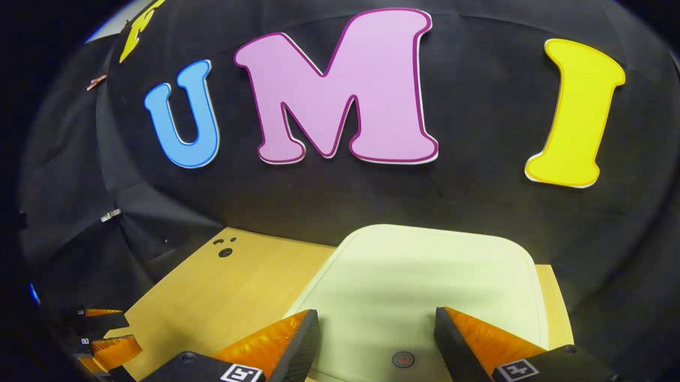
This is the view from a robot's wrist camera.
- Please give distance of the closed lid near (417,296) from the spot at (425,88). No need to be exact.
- 12 in or so.
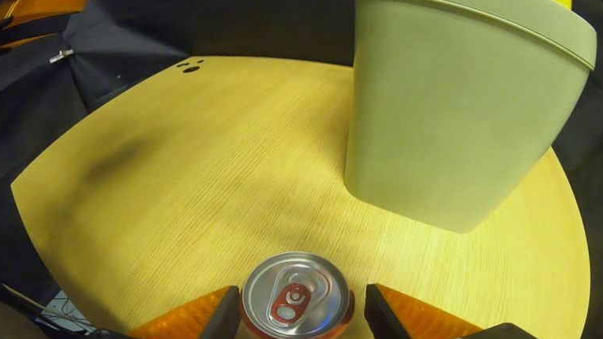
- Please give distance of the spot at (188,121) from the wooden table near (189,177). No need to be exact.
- 6 in or so.
